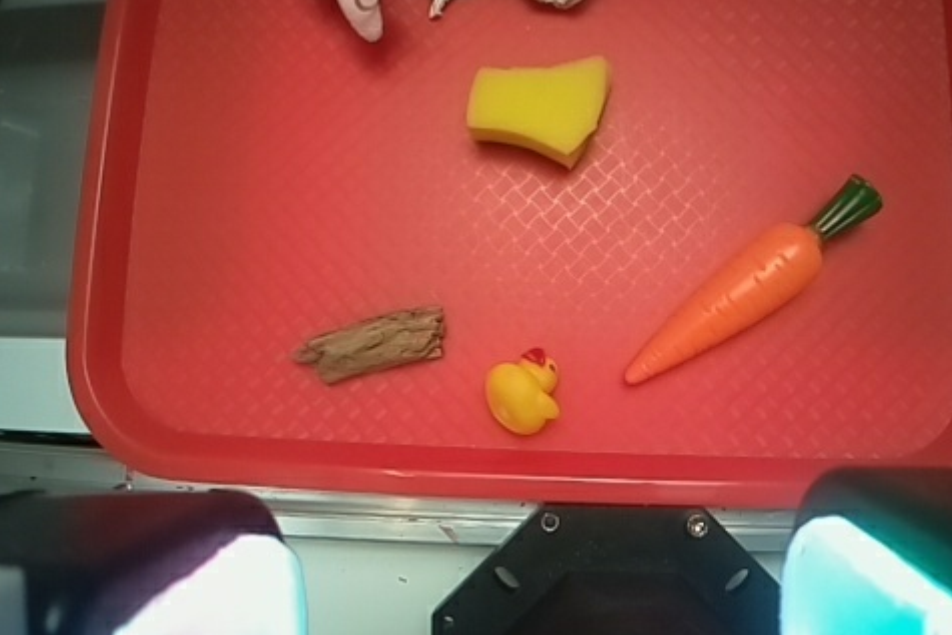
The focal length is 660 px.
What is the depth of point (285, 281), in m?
0.311
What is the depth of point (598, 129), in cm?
30.9
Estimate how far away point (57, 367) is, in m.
0.323
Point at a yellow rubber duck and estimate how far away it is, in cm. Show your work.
Pixel: (518, 385)
Opposite edges: (492, 410), (556, 380)
Apparent size = √((556 - 492)² + (410 - 380)²) = 71 px
Actual size ≈ 3.0 cm
Distance = focal length × actual size / apparent size = 660 × 3.0 / 71 = 27.9 cm
